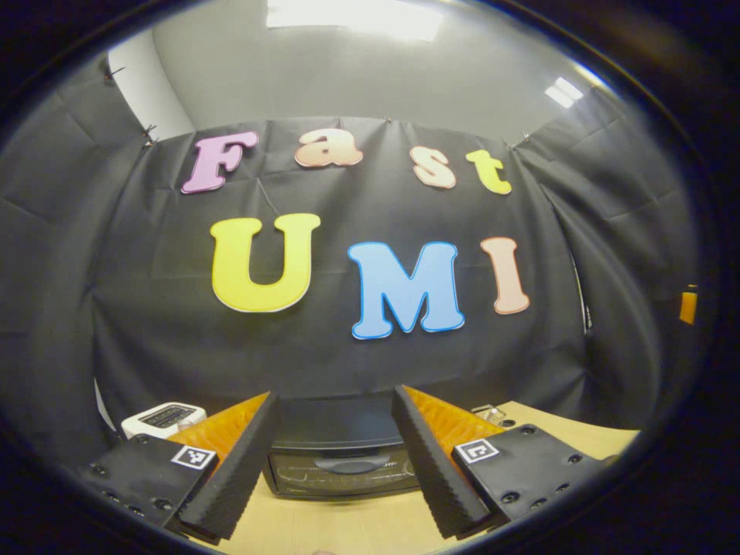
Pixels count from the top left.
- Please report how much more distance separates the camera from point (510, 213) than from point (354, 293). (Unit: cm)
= 25.2
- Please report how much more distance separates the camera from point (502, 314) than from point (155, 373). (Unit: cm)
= 29.3
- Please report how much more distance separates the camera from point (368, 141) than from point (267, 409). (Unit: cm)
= 81.8
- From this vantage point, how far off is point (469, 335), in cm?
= 74.2
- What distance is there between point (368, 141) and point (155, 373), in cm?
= 130.1
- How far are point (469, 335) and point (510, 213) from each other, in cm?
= 66.5
